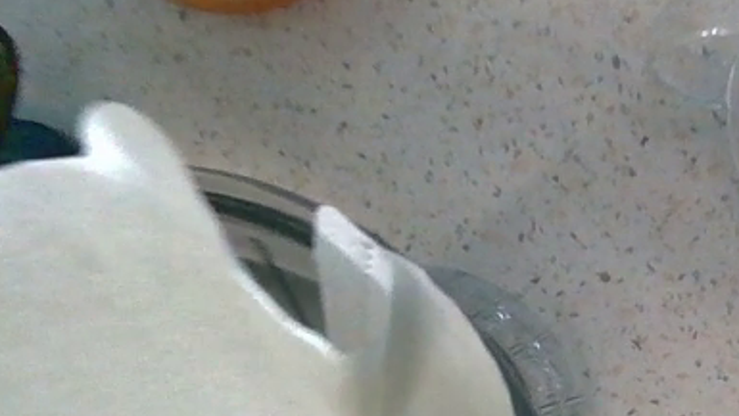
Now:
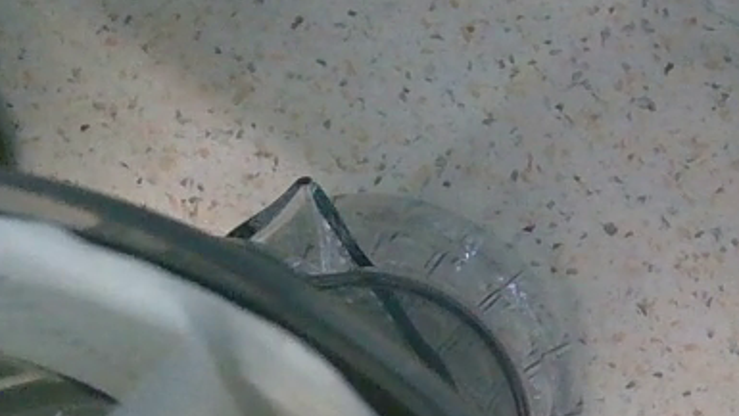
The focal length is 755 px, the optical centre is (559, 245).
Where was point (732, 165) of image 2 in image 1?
[705, 217]
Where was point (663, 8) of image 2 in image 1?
[636, 93]
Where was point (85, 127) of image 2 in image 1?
hidden
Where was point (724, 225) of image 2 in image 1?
[702, 267]
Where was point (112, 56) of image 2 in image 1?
[200, 163]
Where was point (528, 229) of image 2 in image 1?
[535, 280]
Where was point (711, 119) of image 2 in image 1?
[683, 180]
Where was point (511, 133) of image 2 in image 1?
[517, 202]
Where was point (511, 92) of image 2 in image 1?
[515, 170]
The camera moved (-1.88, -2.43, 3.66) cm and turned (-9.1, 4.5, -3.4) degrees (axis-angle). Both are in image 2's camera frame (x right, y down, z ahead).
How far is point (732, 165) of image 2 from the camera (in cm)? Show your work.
Match in image 1: (705, 217)
Lens distortion: small
With the camera's turn undone = (705, 217) rotated by (9.1, -4.5, 3.4) degrees = (651, 103)
Disparity in x = 651 − 732 = -81 px
Pixels from centre = 651 − 559 = 92 px
Depth = (focal length × move right − pixels from centre × move ahead) / disparity = (755 × (-1.88) − 92 × 3.66) / (-81) = (-1419.4 − 336.72) / (-81) = -1756.12 / (-81) = 21.7 cm
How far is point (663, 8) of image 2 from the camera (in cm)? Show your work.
Match in image 1: (636, 93)
Lens distortion: small
With the camera's turn undone = (636, 93) rotated by (9.1, -4.5, 3.4) degrees = (591, -32)
Disparity in x = 591 − 663 = -72 px
Pixels from centre = 591 − 559 = 32 px
Depth = (focal length × move right − pixels from centre × move ahead) / disparity = (755 × (-1.88) − 32 × 3.66) / (-72) = (-1419.4 − 117.12) / (-72) = -1536.52 / (-72) = 21.3 cm
